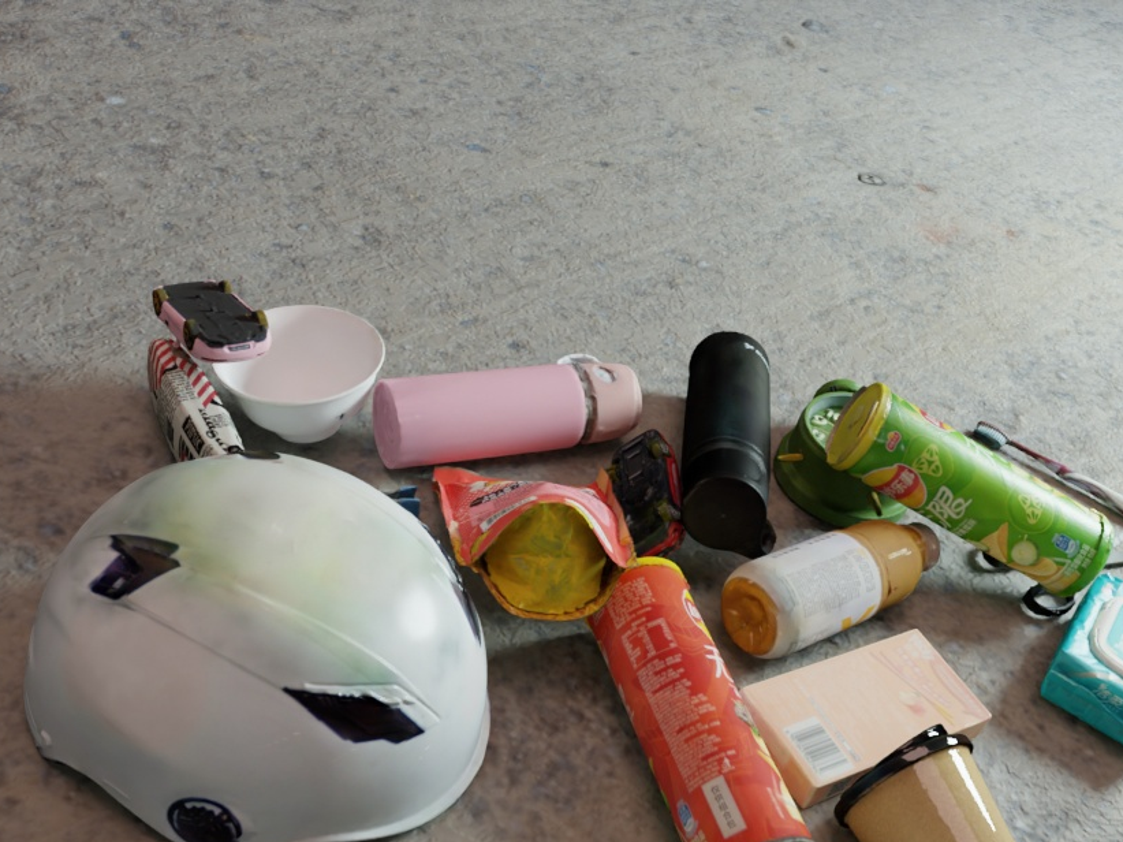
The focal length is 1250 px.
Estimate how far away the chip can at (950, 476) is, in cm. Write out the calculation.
Edge pixels: (838, 415), (1103, 568)
True size parallel to the image plane ≈ 22.8 cm
Apparent size = √((1103 − 838)² + (568 − 415)²) = 306 px
Depth = focal length × true size ÷ apparent size = 1250 × 22.8 ÷ 306 = 93.1 cm
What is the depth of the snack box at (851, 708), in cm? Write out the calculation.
Edge pixels: (770, 752), (956, 673)
True size parallel to the image plane ≈ 13.3 cm
Apparent size = √((956 − 770)² + (752 − 673)²) = 202 px
Depth = focal length × true size ÷ apparent size = 1250 × 13.3 ÷ 202 = 82.3 cm
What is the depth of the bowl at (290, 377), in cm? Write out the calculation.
Edge pixels: (256, 424), (363, 319)
True size parallel to the image plane ≈ 10.8 cm
Apparent size = √((363 − 256)² + (424 − 319)²) = 150 px
Depth = focal length × true size ÷ apparent size = 1250 × 10.8 ÷ 150 = 90.0 cm
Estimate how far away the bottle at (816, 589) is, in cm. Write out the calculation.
Edge pixels: (723, 626), (939, 542)
True size parallel to the image plane ≈ 16.3 cm
Apparent size = √((939 − 723)² + (626 − 542)²) = 232 px
Depth = focal length × true size ÷ apparent size = 1250 × 16.3 ÷ 232 = 87.8 cm
